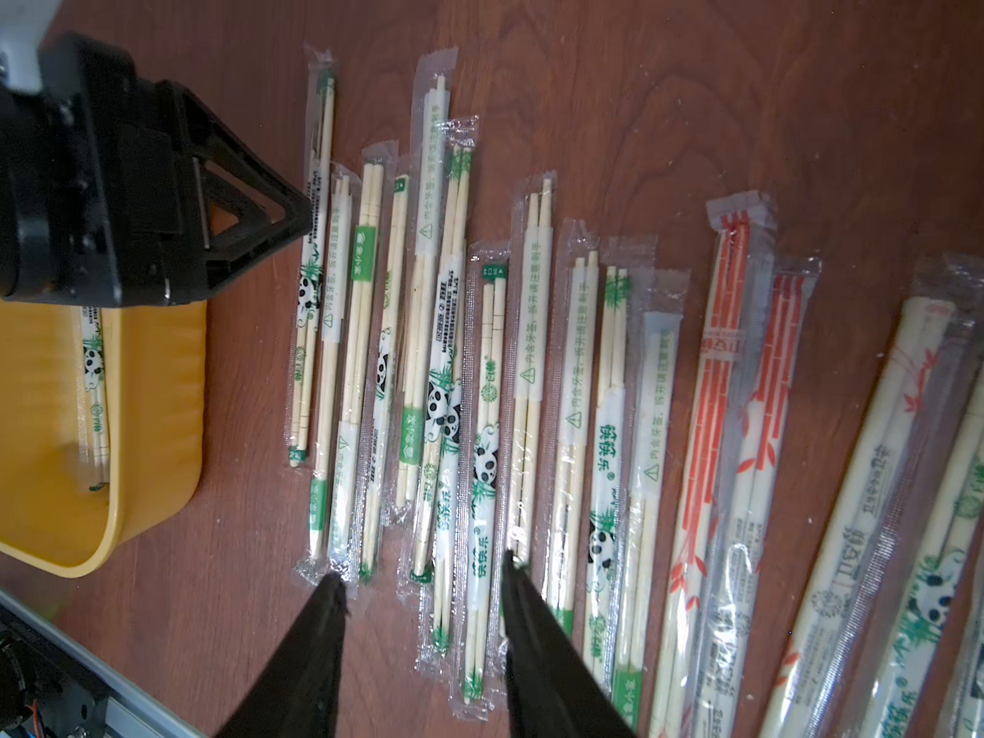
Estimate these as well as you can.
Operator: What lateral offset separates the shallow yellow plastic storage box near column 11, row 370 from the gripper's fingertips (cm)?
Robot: left by 28.8
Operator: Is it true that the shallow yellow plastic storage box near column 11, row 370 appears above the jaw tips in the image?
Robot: yes
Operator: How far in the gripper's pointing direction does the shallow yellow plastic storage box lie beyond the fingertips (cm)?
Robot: 18.5
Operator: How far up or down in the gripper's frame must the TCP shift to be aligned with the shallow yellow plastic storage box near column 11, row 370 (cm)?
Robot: down by 4.1
